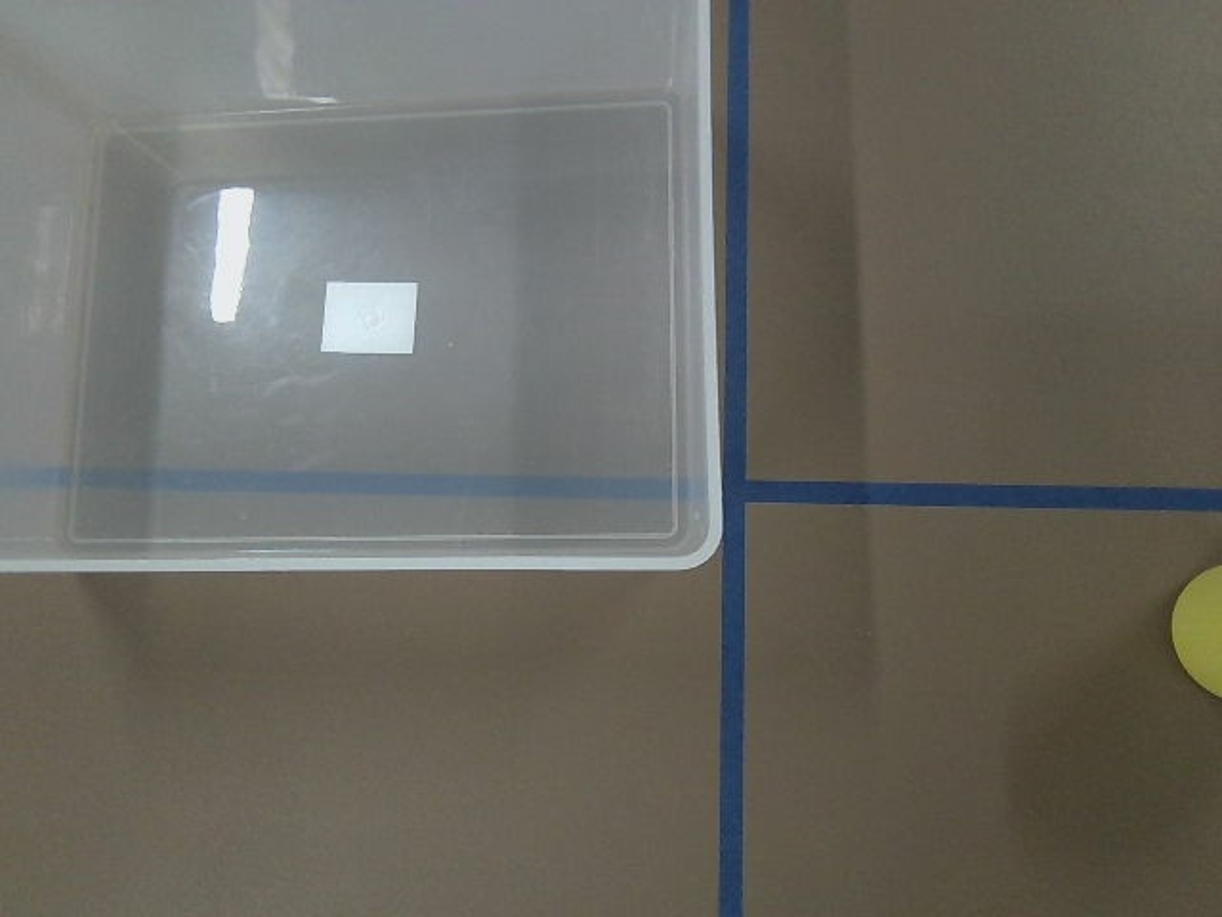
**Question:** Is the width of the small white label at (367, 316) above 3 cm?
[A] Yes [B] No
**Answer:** [A]

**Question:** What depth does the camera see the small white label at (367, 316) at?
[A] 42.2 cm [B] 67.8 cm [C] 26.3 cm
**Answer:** [A]

